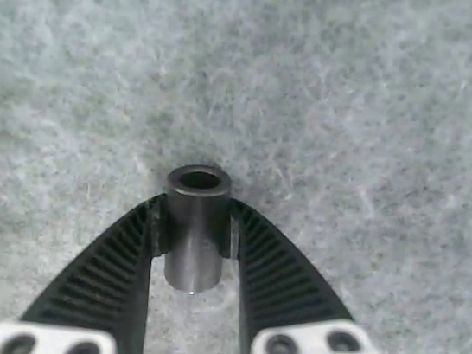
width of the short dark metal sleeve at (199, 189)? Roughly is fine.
Probably around 2 centimeters.
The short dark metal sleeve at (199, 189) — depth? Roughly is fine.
I'd estimate 12 centimeters.
